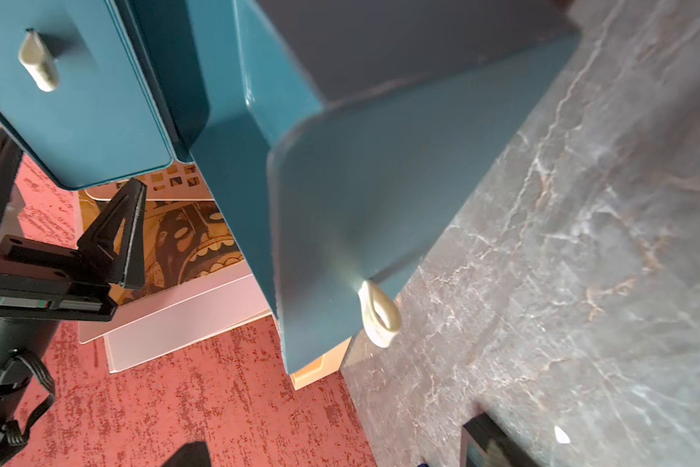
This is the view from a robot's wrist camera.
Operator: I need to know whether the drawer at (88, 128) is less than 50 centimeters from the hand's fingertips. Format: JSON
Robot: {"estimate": true}
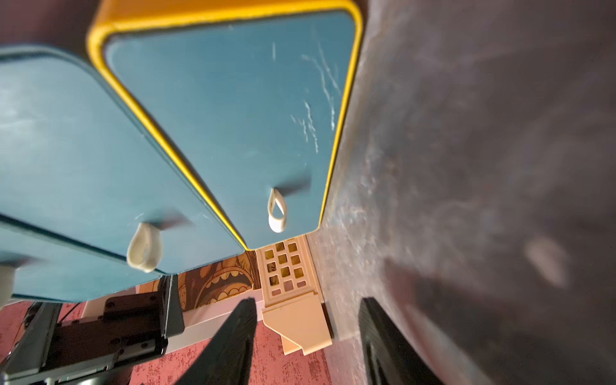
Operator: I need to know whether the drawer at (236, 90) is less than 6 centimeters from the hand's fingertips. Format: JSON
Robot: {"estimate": false}
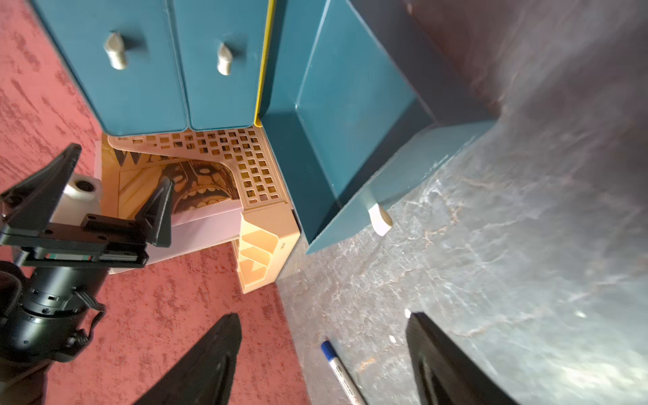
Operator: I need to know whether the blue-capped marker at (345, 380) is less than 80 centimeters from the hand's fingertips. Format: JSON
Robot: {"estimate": true}
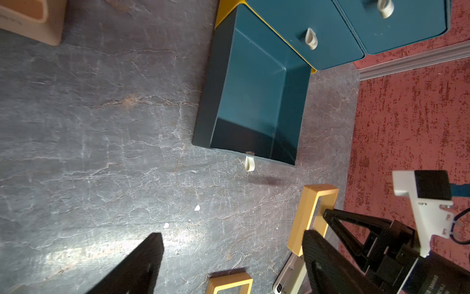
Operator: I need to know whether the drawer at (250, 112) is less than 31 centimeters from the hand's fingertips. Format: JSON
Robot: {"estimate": true}
